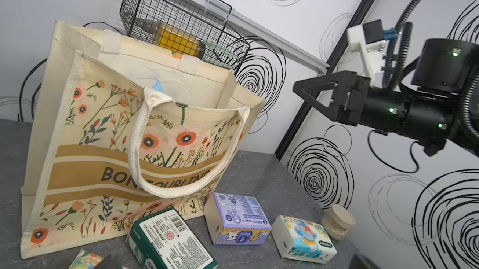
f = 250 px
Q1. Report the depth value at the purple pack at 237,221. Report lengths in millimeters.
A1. 541

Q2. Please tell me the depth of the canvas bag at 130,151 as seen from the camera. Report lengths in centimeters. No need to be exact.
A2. 31

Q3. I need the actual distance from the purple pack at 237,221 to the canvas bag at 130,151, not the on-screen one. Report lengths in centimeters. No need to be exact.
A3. 32

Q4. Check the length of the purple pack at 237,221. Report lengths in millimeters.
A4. 146

